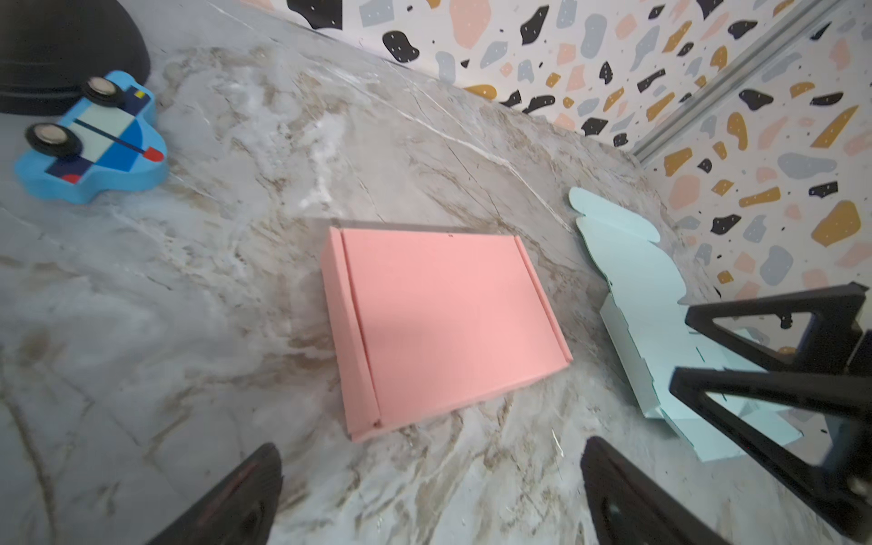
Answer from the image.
1. Is the statement 'the blue toy car is to the right of the gripper, as the camera sees it' true or false?
False
2. The blue toy car would end up on which side, right or left, if the picture were turned through 360°?
Left
